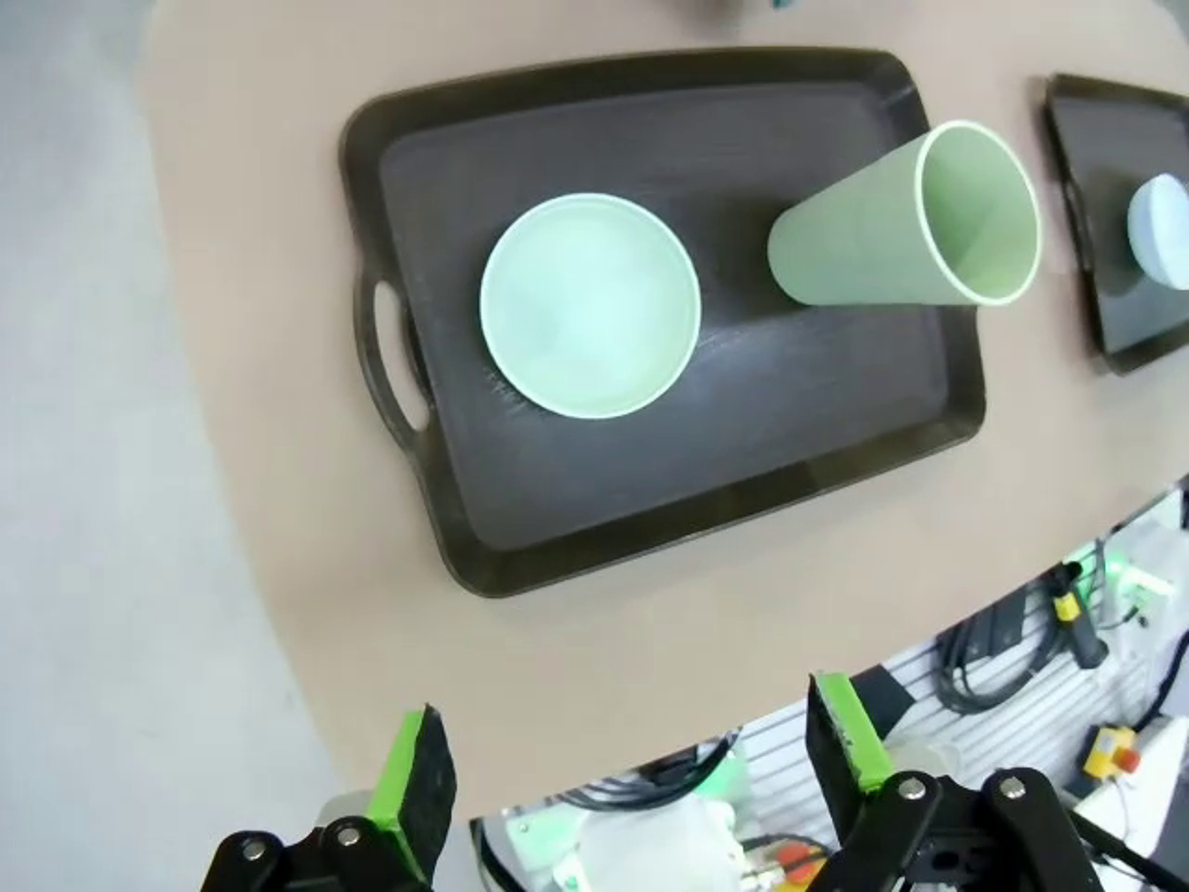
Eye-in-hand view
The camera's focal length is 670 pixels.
Operator: depth of the cup at pixel <894, 212>
Robot: I'd say 26.7 cm.
Operator: depth of the green bowl
Robot: I'd say 37.0 cm.
Operator: the green bowl, width
Robot: I'd say 11.8 cm.
